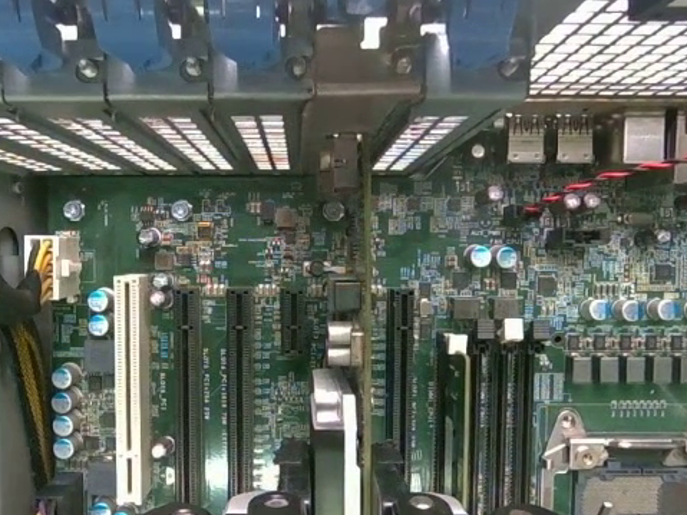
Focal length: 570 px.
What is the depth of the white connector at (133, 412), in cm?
21.1
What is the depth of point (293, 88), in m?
0.111
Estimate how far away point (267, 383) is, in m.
0.221
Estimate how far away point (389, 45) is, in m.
0.109
